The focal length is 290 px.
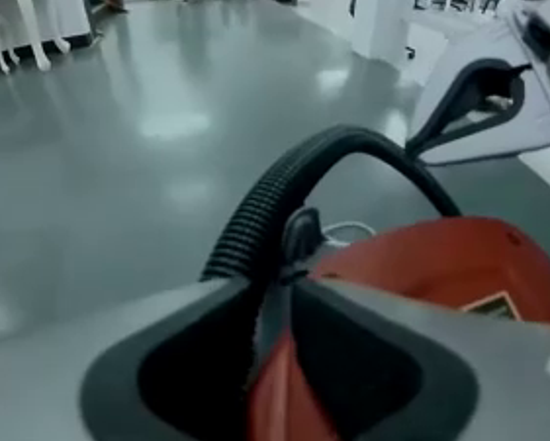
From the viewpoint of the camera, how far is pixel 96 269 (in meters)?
0.639

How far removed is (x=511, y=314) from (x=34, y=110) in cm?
168.9

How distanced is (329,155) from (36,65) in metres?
2.340

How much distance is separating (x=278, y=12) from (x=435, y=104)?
285.4 centimetres

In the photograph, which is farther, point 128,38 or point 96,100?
point 128,38

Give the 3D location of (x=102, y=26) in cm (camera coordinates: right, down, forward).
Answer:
(-171.0, -177.9, 217.4)

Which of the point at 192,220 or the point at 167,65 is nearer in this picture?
the point at 192,220

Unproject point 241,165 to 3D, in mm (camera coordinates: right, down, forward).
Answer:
(-100, -162, 875)

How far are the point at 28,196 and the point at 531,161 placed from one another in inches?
66.80

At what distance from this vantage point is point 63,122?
1.033 meters

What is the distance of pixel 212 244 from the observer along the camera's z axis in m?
0.698

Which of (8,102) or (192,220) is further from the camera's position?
(8,102)

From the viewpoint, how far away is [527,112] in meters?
0.144

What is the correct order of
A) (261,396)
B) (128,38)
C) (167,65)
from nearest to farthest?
1. (261,396)
2. (167,65)
3. (128,38)

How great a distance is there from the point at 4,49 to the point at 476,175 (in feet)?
9.539

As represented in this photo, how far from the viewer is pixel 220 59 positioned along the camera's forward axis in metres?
1.473

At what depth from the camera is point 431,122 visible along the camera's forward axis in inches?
7.36

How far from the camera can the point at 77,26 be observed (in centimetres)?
161.6

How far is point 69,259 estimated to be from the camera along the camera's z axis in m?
0.648

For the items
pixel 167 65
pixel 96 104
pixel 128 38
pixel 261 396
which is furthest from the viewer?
pixel 128 38

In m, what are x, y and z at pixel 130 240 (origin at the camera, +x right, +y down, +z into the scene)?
(-0.350, 0.060, 0.695)

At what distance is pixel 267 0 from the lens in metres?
2.771

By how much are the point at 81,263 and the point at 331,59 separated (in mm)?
1511
